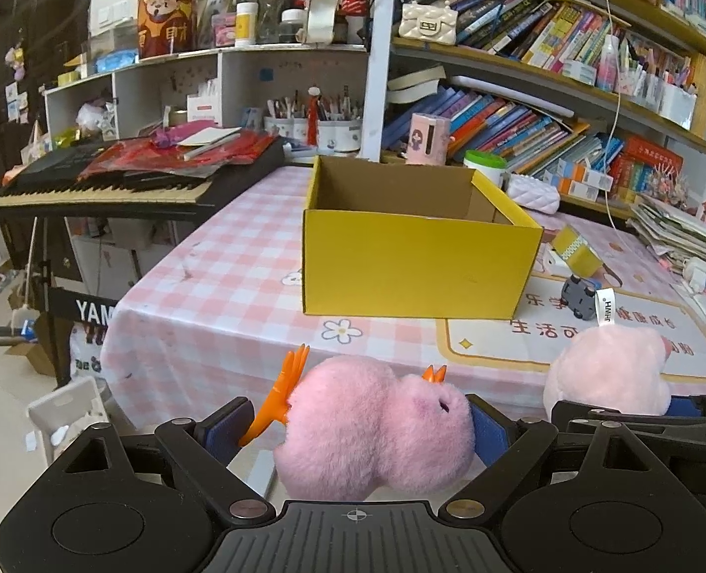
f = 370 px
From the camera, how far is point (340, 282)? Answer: 36.2 centimeters
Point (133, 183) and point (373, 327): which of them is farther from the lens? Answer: point (133, 183)
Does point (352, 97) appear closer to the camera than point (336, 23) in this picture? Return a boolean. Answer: false
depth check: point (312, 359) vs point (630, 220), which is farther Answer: point (630, 220)
